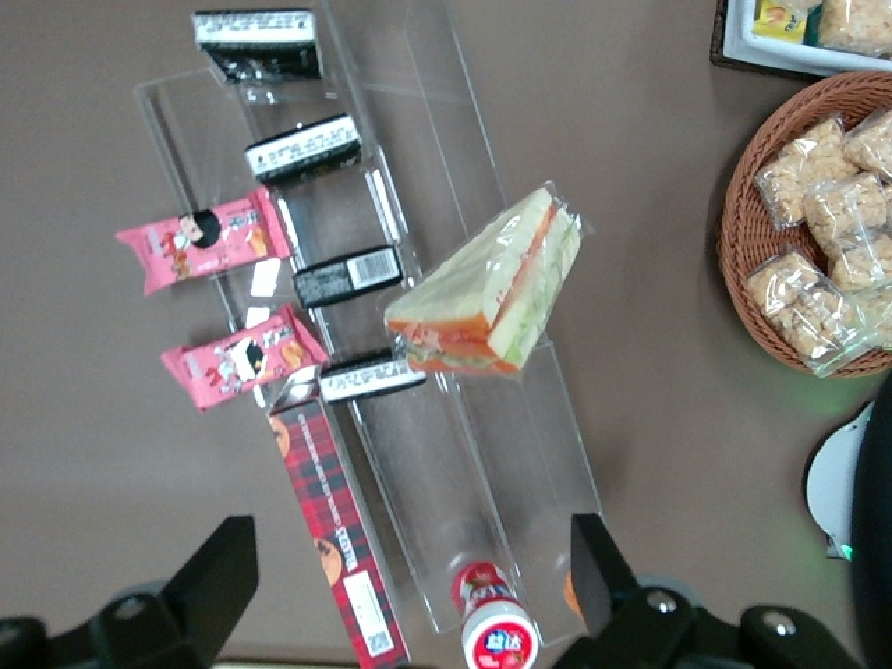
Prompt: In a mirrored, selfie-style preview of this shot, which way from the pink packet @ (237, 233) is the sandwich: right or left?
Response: Left

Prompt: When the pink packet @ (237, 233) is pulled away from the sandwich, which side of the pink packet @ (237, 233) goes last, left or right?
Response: Right

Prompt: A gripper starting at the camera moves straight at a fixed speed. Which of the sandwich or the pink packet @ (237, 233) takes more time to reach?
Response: The pink packet

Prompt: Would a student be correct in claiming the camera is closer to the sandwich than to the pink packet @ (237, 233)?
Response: Yes

